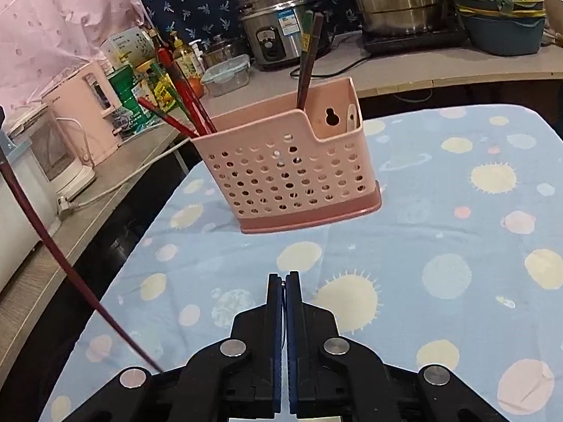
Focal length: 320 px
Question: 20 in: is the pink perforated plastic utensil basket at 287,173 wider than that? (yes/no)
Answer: no

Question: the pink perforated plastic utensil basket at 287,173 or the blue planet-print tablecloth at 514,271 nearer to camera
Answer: the blue planet-print tablecloth

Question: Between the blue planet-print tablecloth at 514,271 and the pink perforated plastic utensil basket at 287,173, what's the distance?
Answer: 26 cm

